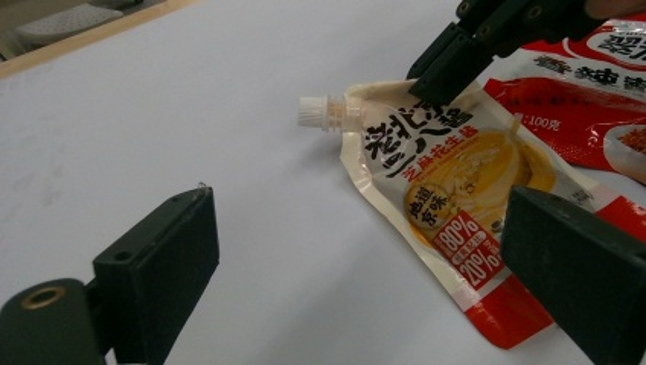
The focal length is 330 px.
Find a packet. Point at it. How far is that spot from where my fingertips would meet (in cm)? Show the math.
Where the fingertips would meet: at (353, 201), depth ≈ 11.2 cm
Packet: at (436, 160), depth ≈ 18.1 cm
Forward = object depth − fingertip depth = 18.1 − 11.2 = 6.9 cm
Right of the fingertips ≈ 5.2 cm
Down from the fingertips ≈ -1.8 cm
Straight-line distance = √(forward² + right² + down²) = √(6.9² + 5.2² + (-1.8)²) = 8.8 cm
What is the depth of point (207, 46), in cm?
30.6
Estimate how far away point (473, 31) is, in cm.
18.3
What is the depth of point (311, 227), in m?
0.180
